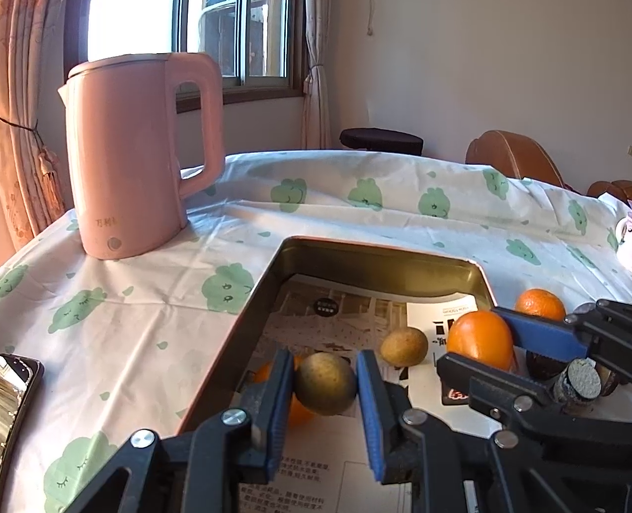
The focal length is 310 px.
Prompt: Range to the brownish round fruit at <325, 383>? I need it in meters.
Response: Around 0.103 meters

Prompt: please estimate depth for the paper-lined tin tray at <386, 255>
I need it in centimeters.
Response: Around 22.0 centimeters

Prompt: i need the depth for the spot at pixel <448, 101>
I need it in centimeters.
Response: Around 203.8 centimeters

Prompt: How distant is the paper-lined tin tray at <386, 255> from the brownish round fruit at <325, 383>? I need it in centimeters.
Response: Around 13.4 centimeters

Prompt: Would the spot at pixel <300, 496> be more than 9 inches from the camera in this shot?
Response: No

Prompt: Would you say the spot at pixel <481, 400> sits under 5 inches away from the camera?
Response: Yes

